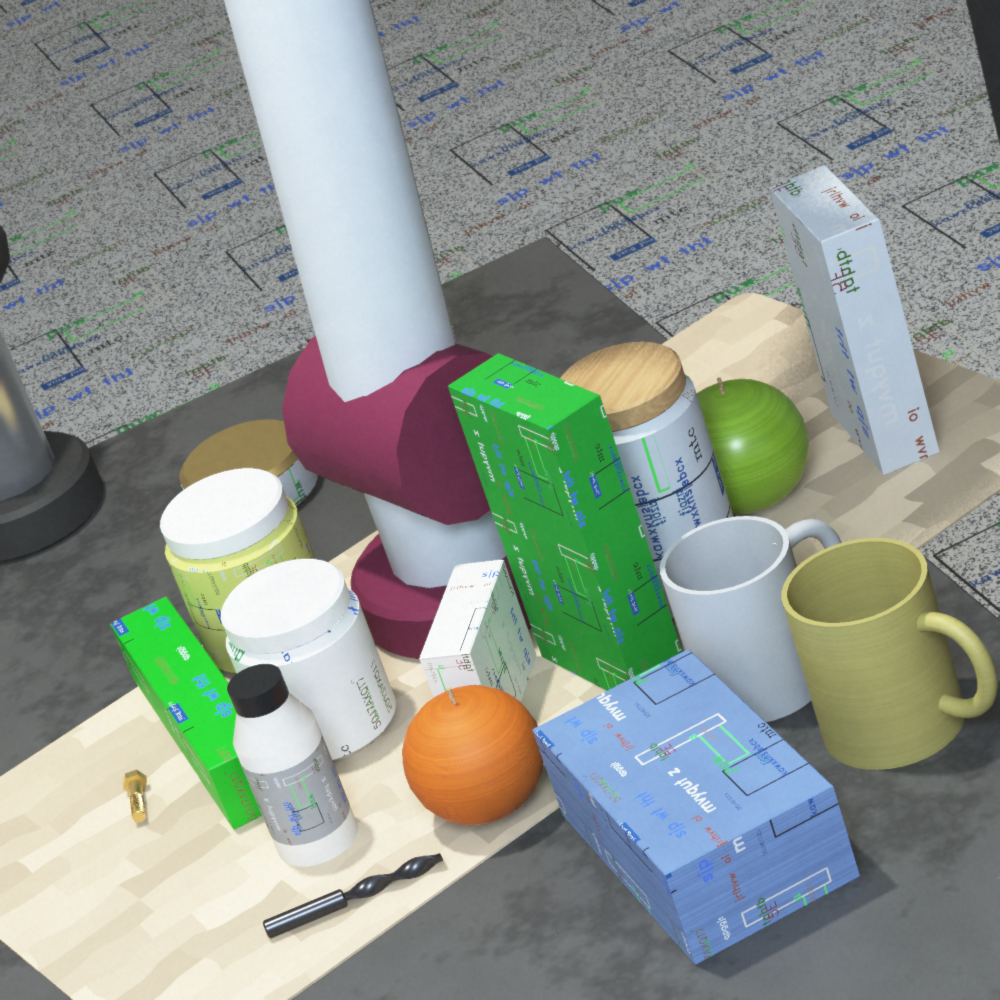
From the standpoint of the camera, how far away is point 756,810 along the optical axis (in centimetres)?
157.2

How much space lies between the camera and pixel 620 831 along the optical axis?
62.97 inches

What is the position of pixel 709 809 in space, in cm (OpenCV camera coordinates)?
(10.2, 15.1, 158.4)

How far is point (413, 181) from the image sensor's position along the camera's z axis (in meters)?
1.776

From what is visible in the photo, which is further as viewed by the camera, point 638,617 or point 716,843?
point 638,617

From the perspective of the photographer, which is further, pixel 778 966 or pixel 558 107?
pixel 558 107

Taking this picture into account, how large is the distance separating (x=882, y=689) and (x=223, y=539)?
0.421 m

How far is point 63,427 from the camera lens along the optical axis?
3.592 m

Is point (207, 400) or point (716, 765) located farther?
point (207, 400)

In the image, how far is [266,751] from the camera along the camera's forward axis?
1700 millimetres

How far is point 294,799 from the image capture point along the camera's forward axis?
67.51 inches

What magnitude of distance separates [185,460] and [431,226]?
1619 mm

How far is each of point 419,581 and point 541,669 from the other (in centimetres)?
9.5

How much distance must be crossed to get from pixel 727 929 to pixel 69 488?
692mm

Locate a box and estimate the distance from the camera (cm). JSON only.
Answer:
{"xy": [696, 805], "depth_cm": 158.9}

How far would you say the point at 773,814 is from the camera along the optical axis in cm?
156.6

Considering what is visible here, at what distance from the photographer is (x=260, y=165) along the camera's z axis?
158.71 inches

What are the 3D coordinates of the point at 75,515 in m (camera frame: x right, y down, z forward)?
(-0.277, 0.010, 2.116)
